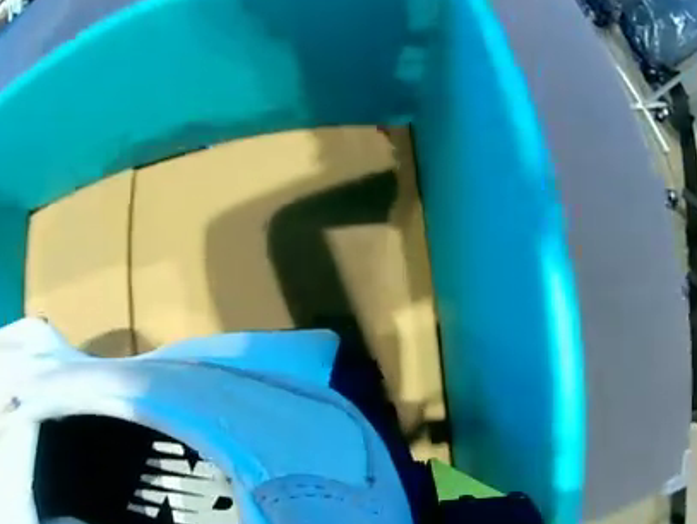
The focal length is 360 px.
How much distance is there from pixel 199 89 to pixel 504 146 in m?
0.173

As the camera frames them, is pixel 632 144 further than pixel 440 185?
Yes

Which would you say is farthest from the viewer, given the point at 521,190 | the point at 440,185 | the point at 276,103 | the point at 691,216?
the point at 691,216

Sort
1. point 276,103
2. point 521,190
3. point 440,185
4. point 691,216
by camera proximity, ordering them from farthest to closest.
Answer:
1. point 691,216
2. point 276,103
3. point 440,185
4. point 521,190

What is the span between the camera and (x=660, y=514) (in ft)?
2.567

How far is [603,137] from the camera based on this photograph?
0.247m

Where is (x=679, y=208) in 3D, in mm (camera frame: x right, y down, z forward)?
(1324, -300, 1020)

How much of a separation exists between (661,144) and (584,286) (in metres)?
1.565

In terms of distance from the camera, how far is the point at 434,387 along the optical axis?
0.688 feet

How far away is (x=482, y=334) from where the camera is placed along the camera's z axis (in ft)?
0.461

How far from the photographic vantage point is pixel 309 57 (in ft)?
0.576

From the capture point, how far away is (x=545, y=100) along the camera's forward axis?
254 millimetres

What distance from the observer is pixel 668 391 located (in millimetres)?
203

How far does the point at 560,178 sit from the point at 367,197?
0.149 meters

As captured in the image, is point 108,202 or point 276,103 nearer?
point 276,103

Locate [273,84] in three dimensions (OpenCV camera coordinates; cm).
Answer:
(-4.7, -10.6, 19.5)

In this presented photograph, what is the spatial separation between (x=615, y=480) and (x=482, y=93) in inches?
11.59

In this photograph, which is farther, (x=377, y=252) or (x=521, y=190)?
(x=377, y=252)

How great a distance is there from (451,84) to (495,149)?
5.6cm

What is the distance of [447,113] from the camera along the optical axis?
0.159 m

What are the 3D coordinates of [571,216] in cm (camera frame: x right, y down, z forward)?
(16.3, -4.0, 23.4)

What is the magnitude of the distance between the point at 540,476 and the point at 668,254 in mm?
273

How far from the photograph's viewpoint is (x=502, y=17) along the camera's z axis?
27.6 centimetres
